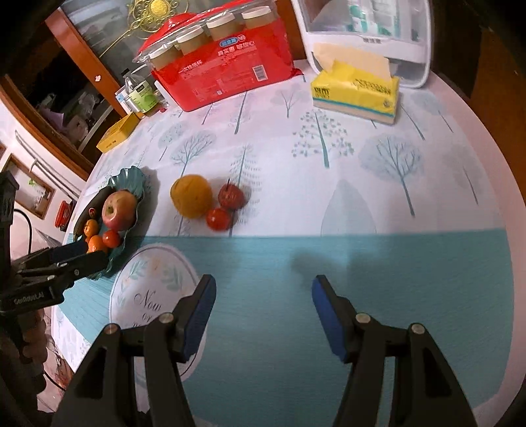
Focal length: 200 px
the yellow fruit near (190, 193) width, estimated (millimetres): 50
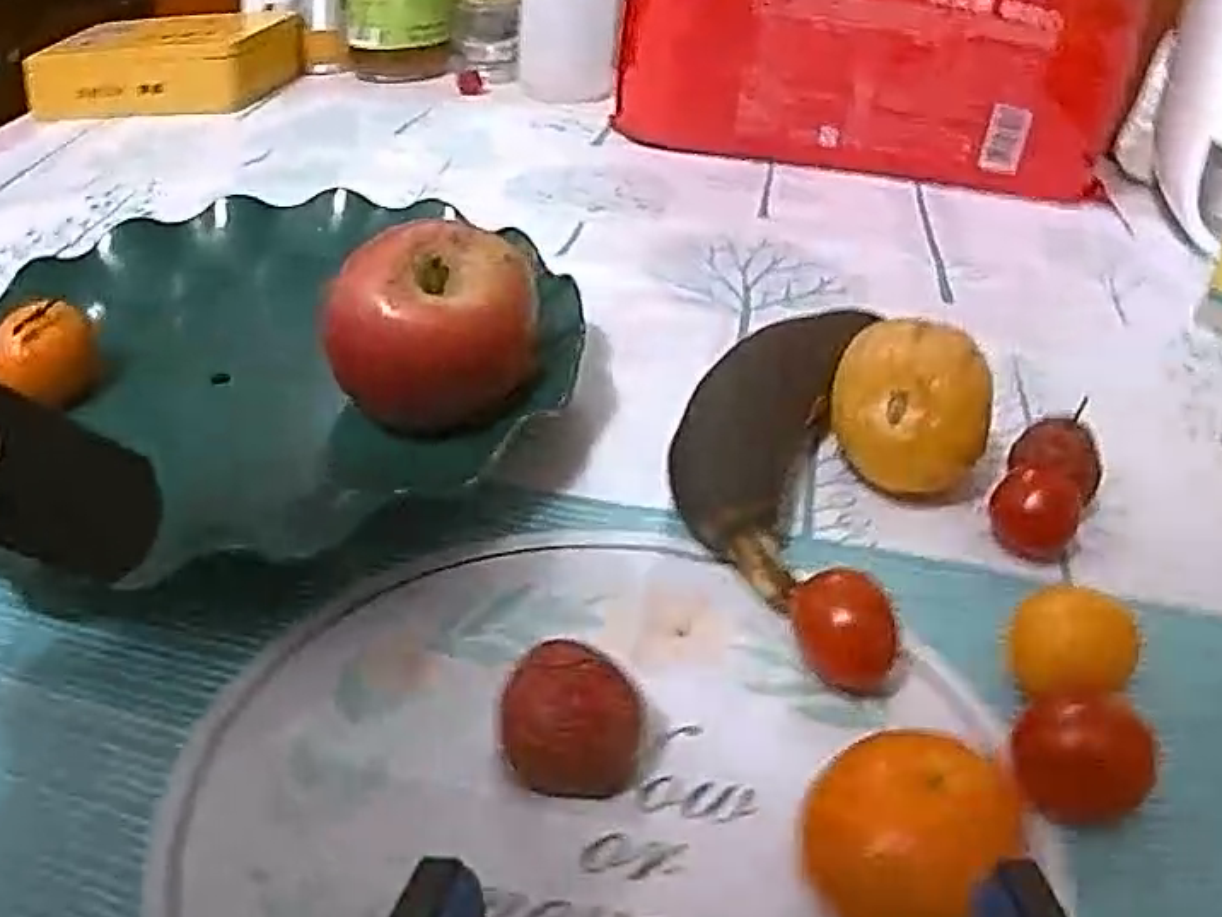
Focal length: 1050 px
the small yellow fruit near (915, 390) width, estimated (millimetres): 48
